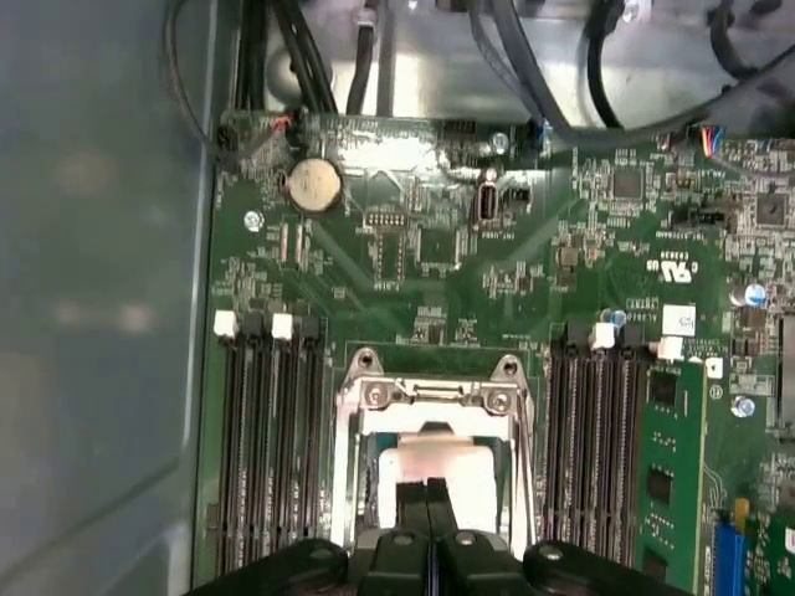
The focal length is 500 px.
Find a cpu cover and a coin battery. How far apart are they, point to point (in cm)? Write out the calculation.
Cpu cover: at (429, 395), depth ~ 18.5 cm
Coin battery: at (313, 184), depth ~ 18.7 cm
Gap in the image plane ~ 9.1 cm
Depth gap = 18.7 - 18.5 = 0.2 cm
Distance = sqrt(gap in the image plane**2 + depth gap**2) = sqrt(9.1**2 + 0.2**2) = 9.1 cm
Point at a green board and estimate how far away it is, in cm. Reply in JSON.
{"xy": [411, 275], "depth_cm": 19.2}
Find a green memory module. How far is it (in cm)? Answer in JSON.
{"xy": [672, 460], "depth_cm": 16.9}
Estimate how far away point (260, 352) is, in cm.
18.5
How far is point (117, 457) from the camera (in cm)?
13.7
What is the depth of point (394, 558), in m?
0.10
